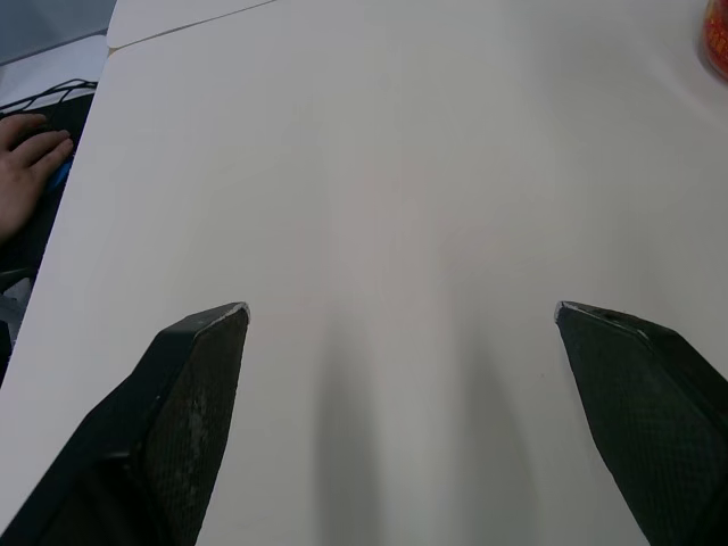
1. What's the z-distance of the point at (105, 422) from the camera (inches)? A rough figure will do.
approximately 2 inches
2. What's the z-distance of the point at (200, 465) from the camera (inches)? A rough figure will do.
approximately 3 inches
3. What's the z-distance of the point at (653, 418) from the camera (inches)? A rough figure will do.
approximately 3 inches
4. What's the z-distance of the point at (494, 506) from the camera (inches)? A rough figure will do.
approximately 5 inches
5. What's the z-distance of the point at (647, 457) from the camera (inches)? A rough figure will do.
approximately 3 inches
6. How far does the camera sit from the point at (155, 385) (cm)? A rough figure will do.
approximately 6 centimetres
